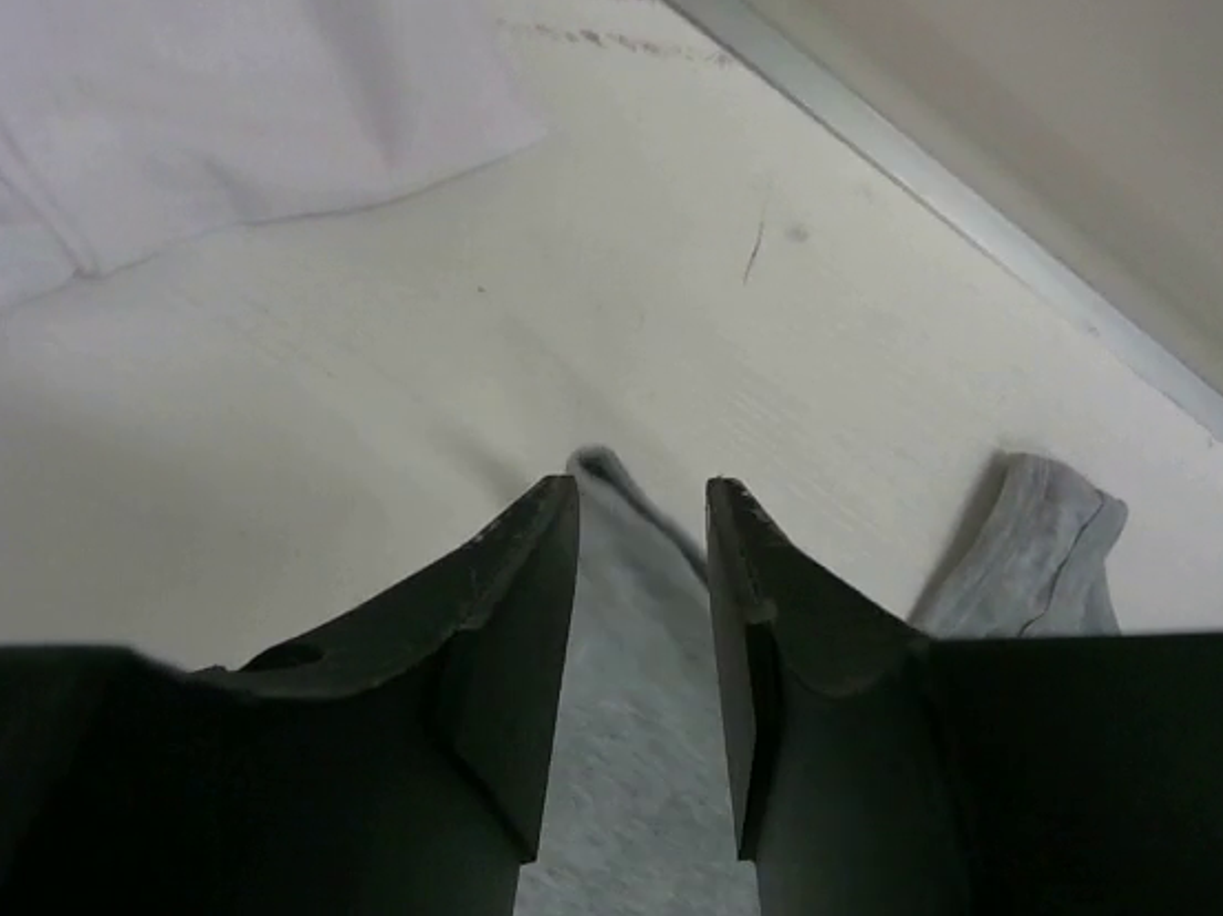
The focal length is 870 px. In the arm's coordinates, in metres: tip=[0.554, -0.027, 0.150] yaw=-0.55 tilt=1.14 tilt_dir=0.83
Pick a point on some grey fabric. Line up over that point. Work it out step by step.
Grey fabric: pixel (1031, 578)
Spot straight below the gripper: (492, 541)
Gap right in the picture ≈ 0.207 m
Gap up in the picture ≈ -0.012 m
Picture right, in the arm's axes = (cos(yaw), sin(yaw)) = (cos(-0.55), sin(-0.55)) = (0.853, -0.523)
Picture up, in the arm's axes = (-sin(yaw), cos(yaw)) = (0.523, 0.853)
Move = gap right · picture right + gap up · picture up = 0.207 · (0.853, -0.523) + (-0.012) · (0.523, 0.853) = (0.170, -0.118) m
Goal = tip + move = (0.554, -0.027) + (0.170, -0.118) = (0.724, -0.145) m
Distance to move = √(0.170² + (-0.118)²) = 0.207 m
Lined up before the move (within 0.02 m)? 0.207 ≥ 0.02, so no
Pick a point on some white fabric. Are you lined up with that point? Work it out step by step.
White fabric: pixel (222, 40)
Spot straight below the gripper: (492, 541)
Gap right in the picture ≈ -0.086 m
Gap up in the picture ≈ 0.137 m
Picture right, in the arm's axes = (cos(yaw), sin(yaw)) = (cos(-0.55), sin(-0.55)) = (0.853, -0.523)
Picture up, in the arm's axes = (-sin(yaw), cos(yaw)) = (0.523, 0.853)
Move = gap right · picture right + gap up · picture up = -0.086 · (0.853, -0.523) + 0.137 · (0.523, 0.853) = (-0.002, 0.162) m
Goal = tip + move = (0.554, -0.027) + (-0.002, 0.162) = (0.552, 0.135) m
Distance to move = √((-0.002)² + 0.162²) = 0.162 m
Lined up (within 0.02 m)? 0.162 ≥ 0.02, so no
